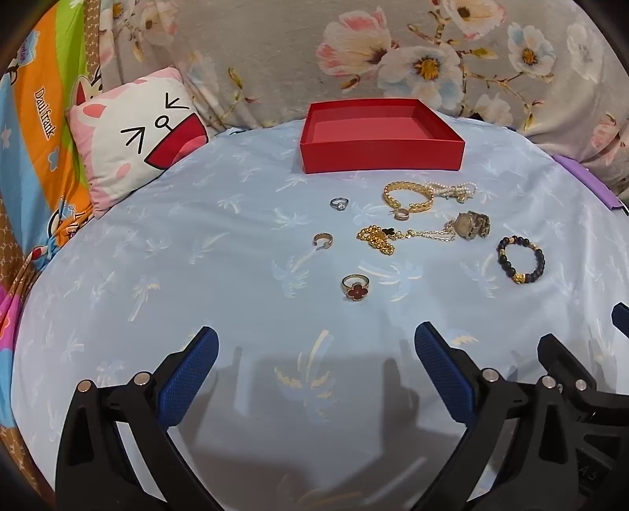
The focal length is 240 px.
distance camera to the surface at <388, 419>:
104 mm
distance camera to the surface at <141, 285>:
201 mm
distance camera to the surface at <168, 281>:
201 mm
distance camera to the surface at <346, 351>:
139 mm
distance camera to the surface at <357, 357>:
135 mm
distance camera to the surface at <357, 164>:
319 mm
